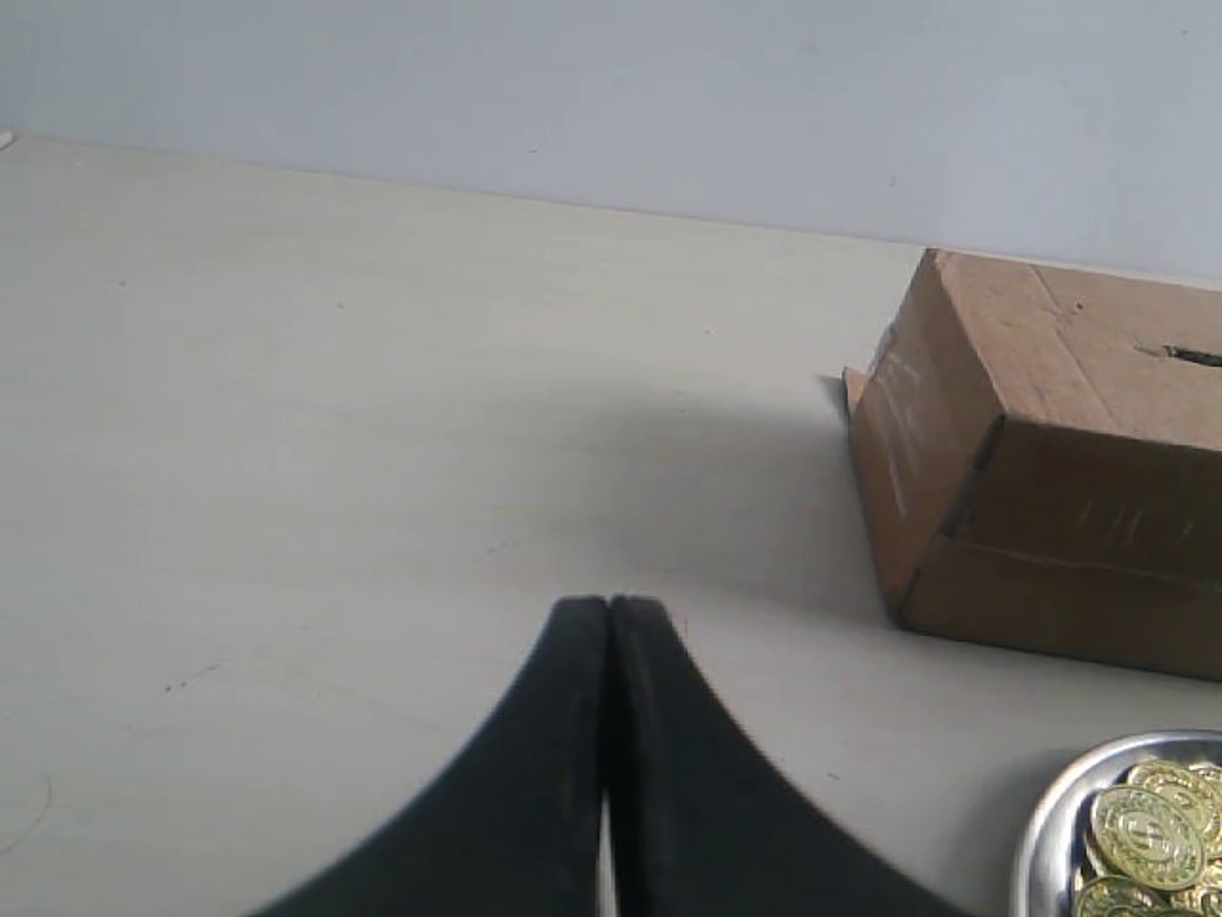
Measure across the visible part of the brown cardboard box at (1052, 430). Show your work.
True size ≈ 16.1 cm
Endpoints: (1021, 646), (1076, 272)
Apparent size = √((1076 - 1021)² + (646 - 272)²) = 378 px
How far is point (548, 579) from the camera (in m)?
0.369
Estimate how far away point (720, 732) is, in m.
0.085
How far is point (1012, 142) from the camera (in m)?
0.645
